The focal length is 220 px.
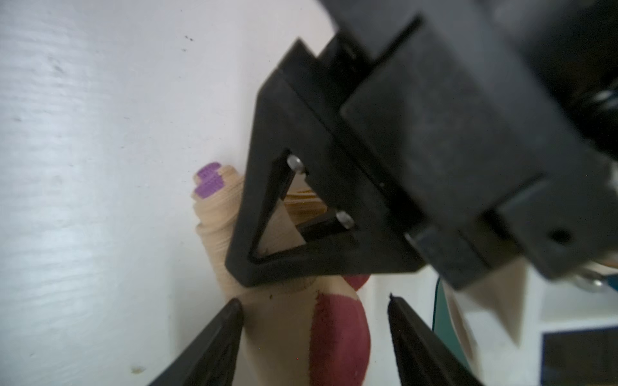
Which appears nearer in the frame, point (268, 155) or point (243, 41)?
point (268, 155)

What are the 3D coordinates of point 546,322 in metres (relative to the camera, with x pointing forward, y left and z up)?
(0.067, -0.071, -0.039)

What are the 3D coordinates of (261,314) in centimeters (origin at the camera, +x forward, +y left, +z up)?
(9.5, 2.4, -5.2)

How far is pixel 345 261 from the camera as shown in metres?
0.073

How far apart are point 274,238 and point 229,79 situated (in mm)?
91

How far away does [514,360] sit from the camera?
7.5 centimetres

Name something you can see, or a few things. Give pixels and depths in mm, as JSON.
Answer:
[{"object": "beige sock", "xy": [277, 333], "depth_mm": 94}, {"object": "white tabletop", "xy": [100, 168], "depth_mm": 97}]

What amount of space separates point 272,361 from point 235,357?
0.63 inches

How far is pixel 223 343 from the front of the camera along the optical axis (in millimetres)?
75

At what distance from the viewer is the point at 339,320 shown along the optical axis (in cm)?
10.0

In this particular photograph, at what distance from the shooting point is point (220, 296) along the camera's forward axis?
4.94 inches

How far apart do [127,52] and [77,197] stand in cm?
6.5

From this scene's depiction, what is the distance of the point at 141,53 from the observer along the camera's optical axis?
0.104 metres

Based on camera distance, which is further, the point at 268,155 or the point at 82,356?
the point at 82,356

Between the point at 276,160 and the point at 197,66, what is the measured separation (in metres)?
0.089

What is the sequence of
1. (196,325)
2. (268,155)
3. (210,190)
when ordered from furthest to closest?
(196,325) > (210,190) > (268,155)

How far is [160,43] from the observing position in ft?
0.353

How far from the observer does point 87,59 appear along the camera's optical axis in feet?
0.309
